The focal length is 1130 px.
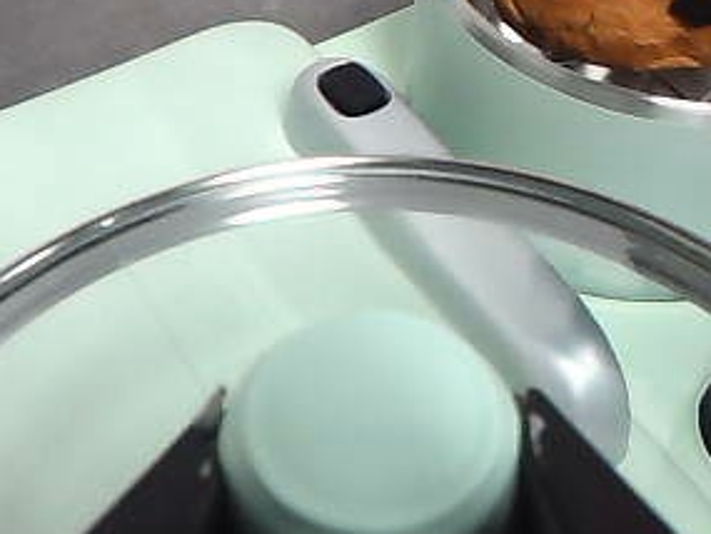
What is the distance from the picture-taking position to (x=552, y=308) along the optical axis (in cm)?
27.5

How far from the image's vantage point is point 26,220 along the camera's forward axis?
0.343 metres

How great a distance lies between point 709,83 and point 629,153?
6.3 centimetres

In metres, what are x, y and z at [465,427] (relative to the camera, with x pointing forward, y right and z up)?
(0.110, 0.010, -0.015)

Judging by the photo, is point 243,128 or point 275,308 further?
point 243,128

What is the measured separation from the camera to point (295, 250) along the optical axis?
1.101 feet

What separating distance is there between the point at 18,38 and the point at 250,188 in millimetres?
364

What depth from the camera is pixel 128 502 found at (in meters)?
0.100

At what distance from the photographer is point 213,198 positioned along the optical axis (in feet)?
0.599

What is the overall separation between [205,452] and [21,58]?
432mm

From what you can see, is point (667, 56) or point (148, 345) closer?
point (148, 345)

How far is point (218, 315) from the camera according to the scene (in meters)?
0.323

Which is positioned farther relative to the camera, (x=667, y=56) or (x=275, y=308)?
(x=667, y=56)

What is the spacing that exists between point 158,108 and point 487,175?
0.202 metres

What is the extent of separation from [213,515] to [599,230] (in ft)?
0.346

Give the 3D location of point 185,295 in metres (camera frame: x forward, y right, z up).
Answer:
(0.327, -0.048, -0.008)

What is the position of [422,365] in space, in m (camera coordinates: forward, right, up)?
(0.115, 0.007, -0.010)

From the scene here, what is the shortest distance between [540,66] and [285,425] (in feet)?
0.711

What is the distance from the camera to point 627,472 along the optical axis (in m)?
0.291

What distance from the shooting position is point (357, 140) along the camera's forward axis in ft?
1.024

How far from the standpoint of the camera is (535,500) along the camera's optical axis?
0.098m
